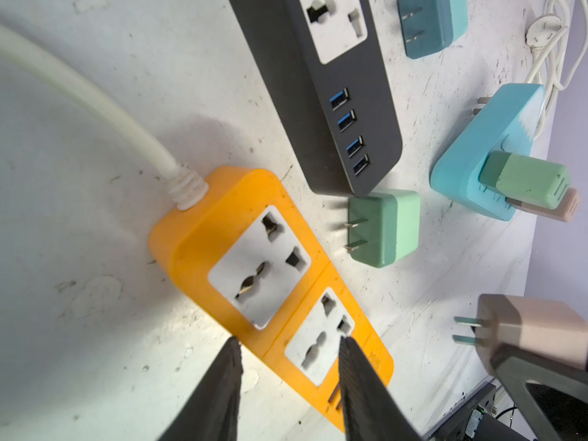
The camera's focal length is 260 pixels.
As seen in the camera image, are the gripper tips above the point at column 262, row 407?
Yes.
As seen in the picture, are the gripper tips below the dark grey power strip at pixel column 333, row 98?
Yes.
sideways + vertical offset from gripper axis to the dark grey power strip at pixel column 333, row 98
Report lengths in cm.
1.8 centimeters right, 7.4 centimeters up.
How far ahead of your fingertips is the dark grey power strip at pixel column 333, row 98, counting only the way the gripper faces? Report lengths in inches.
2.4 inches.
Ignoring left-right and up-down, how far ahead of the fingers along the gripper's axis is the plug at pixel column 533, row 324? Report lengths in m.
0.038 meters.
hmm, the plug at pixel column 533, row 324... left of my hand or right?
Right.
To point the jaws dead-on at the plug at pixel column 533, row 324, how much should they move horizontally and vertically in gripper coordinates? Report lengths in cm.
13.2 centimeters right, 3.2 centimeters down.
